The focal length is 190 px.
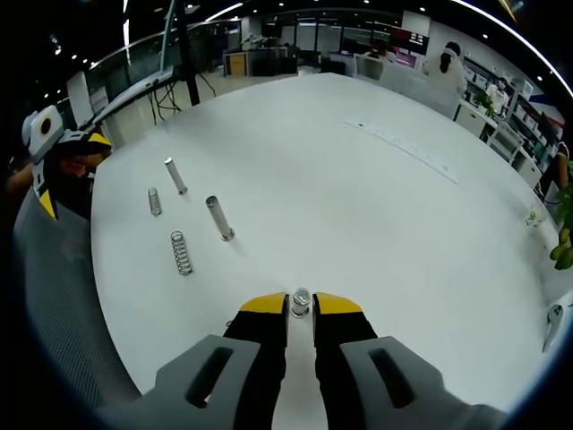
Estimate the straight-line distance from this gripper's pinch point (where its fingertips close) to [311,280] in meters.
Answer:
0.050

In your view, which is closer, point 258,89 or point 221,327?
point 221,327

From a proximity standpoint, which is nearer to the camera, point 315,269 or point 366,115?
point 315,269

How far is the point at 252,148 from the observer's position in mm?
320

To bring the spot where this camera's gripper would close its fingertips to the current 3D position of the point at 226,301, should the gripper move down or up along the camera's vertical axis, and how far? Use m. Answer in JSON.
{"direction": "down", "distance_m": 0.022}

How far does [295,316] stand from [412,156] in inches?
14.52

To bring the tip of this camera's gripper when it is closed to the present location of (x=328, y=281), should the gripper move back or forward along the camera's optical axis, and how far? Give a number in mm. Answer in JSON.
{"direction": "forward", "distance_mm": 48}

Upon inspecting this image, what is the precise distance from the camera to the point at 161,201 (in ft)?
0.784

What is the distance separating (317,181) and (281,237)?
0.340 feet

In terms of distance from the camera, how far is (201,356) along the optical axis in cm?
4.4

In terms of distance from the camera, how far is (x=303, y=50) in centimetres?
340.4

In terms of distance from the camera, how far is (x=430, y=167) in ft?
1.013

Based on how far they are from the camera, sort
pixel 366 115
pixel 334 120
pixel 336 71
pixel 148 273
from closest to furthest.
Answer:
pixel 148 273 < pixel 334 120 < pixel 366 115 < pixel 336 71

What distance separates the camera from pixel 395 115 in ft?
1.593

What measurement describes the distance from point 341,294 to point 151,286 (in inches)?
8.07

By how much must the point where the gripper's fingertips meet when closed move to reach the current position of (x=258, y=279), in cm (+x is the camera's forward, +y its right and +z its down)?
(4.8, -3.8, 0.3)

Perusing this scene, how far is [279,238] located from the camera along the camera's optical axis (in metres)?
0.204

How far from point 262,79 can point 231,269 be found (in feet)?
14.984

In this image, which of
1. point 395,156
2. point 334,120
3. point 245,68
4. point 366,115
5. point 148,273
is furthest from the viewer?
point 245,68

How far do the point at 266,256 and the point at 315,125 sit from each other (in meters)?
0.312

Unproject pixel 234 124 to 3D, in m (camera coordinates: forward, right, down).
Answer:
(0.392, -0.138, -0.205)

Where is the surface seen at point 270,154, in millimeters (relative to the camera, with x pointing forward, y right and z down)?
(306, -38, -97)

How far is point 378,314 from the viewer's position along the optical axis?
14.9cm

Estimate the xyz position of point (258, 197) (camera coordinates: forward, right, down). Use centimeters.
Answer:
(24.3, -4.6, -2.0)

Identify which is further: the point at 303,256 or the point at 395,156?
the point at 395,156

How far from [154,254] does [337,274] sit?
21.4 centimetres

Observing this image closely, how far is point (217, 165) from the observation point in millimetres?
289
